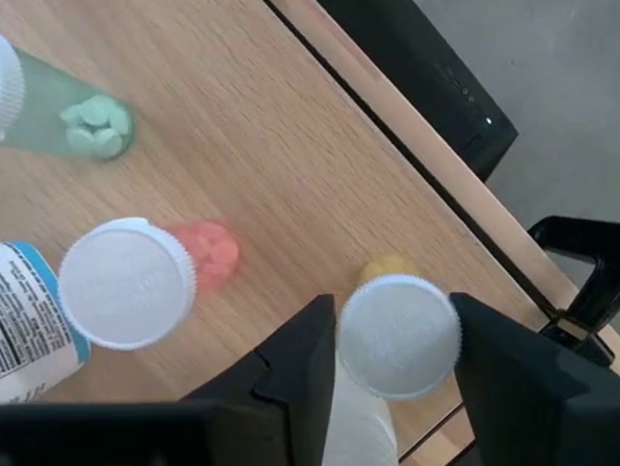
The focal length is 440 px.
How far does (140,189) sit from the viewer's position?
0.153 m

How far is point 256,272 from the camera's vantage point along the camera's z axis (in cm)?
15.3

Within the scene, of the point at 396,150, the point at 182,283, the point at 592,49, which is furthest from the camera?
the point at 592,49

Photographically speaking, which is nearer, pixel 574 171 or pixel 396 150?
pixel 396 150

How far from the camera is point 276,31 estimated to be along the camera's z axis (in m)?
0.146

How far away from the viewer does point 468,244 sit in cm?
14.8

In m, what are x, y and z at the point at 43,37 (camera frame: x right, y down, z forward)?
(-0.085, -0.063, 0.150)

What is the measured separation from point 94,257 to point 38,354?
0.060 metres

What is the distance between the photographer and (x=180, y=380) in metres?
0.157

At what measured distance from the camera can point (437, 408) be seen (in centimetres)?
15.2

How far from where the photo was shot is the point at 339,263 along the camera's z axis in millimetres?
151

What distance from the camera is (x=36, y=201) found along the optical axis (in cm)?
15.4

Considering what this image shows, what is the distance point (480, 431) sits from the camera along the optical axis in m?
0.083

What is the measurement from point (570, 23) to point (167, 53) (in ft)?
4.095

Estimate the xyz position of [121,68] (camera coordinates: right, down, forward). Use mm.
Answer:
(-61, -54, 150)

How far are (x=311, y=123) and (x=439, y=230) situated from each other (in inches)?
2.26

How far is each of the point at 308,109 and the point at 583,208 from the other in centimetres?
118.7

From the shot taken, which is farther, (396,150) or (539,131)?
(539,131)

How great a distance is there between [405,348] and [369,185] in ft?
0.236

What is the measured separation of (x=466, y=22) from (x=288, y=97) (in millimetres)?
1114

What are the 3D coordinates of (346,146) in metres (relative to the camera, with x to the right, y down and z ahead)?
(0.013, -0.029, 0.148)

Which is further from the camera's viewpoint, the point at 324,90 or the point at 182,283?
the point at 324,90

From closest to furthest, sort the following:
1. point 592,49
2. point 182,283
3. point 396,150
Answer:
point 182,283
point 396,150
point 592,49
